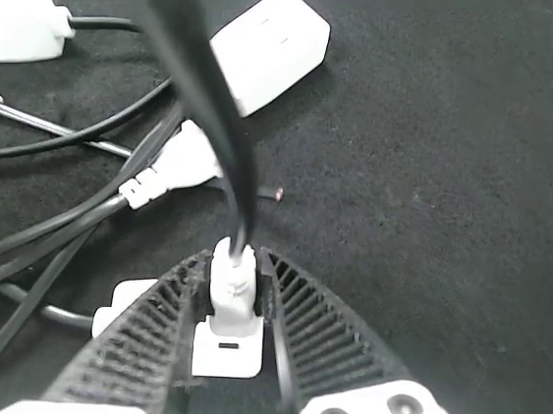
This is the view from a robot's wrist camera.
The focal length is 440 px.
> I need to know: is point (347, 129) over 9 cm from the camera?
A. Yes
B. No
A
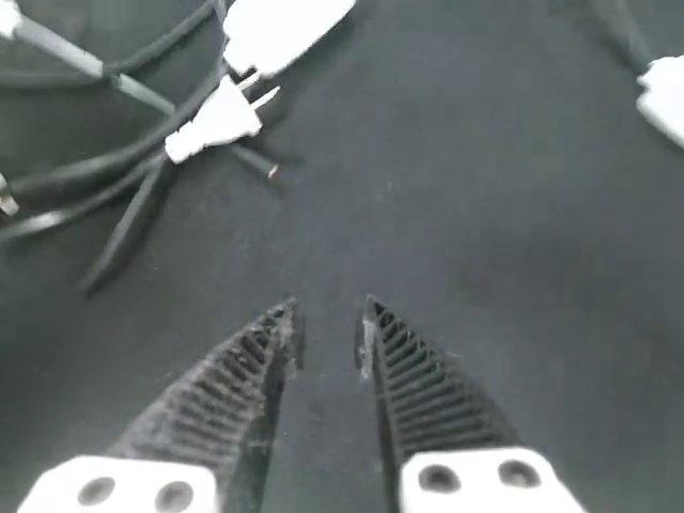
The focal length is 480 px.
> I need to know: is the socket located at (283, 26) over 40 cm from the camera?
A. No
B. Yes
A
